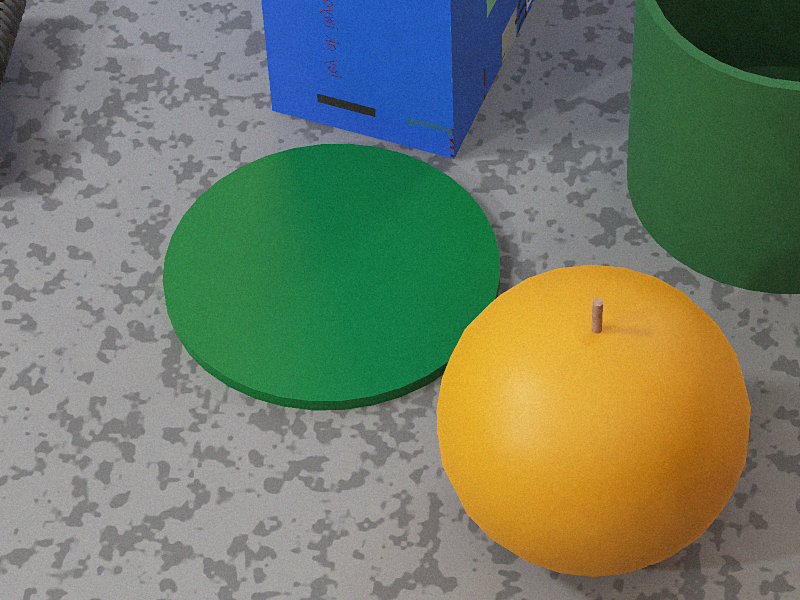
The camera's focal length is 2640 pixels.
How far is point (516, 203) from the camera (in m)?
0.74
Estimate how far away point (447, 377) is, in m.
0.64
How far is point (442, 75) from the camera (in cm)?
72.8
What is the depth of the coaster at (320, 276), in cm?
72.3
